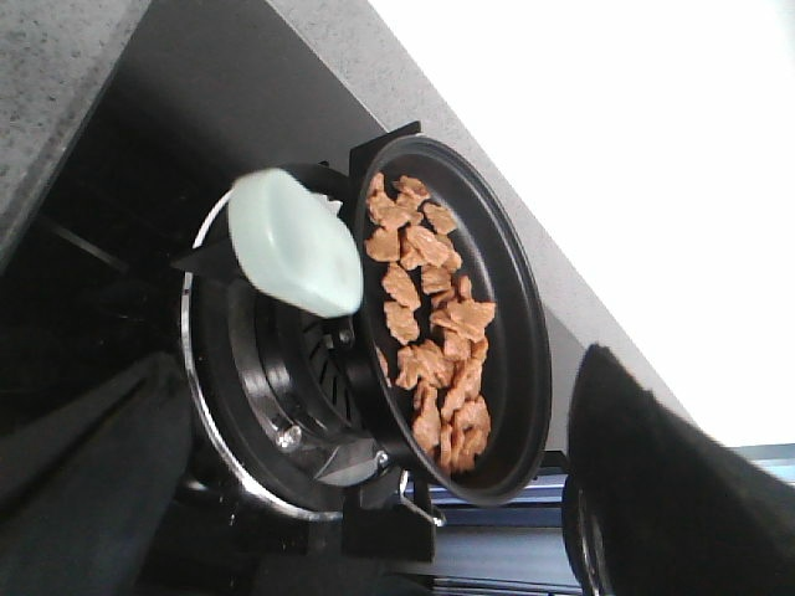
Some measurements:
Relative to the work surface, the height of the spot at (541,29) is 9.9 cm.
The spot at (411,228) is 7.3 cm above the work surface.
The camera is 21.4 cm above the work surface.
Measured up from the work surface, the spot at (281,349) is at 2.3 cm.
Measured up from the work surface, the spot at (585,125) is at 9.1 cm.
